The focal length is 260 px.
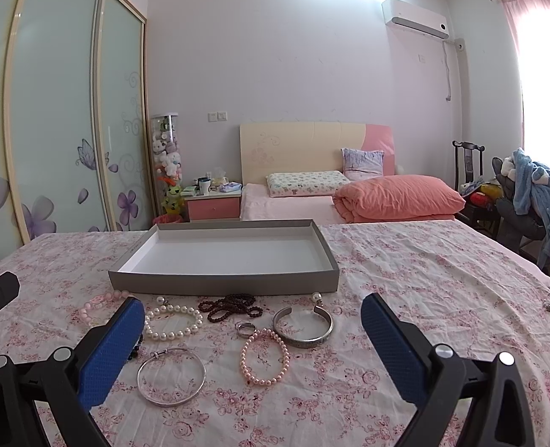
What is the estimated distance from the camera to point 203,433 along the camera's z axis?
150mm

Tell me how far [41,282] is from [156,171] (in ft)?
6.507

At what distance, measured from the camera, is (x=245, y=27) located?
196.0 centimetres

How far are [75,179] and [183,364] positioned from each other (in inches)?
58.23

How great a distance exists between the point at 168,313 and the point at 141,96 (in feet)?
7.883

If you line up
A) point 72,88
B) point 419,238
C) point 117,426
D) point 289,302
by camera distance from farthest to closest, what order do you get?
point 72,88
point 419,238
point 289,302
point 117,426

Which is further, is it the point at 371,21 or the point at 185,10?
the point at 371,21

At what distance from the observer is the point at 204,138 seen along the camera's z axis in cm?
228.4

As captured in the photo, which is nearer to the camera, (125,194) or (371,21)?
(125,194)

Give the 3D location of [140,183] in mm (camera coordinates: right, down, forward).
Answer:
(-1184, -358, 2073)

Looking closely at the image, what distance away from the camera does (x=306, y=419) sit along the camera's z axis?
166mm

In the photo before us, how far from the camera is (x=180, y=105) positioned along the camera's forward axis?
2152 millimetres

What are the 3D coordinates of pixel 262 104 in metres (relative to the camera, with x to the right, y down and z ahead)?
(-0.100, -1.094, 2.232)

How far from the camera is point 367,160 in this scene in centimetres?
225.0

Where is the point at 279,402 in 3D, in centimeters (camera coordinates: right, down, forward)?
(0.7, 15.3, 18.6)

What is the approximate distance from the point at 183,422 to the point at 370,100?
2.749 meters

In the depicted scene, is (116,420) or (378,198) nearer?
(116,420)

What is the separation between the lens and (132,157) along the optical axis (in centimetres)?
190.3

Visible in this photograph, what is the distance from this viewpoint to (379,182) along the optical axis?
140.4cm

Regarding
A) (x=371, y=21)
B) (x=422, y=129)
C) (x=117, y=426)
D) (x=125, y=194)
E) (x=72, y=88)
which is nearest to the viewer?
(x=117, y=426)

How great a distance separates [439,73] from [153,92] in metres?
3.127

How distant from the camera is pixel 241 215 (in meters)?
1.744

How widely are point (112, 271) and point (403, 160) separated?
2.831 m
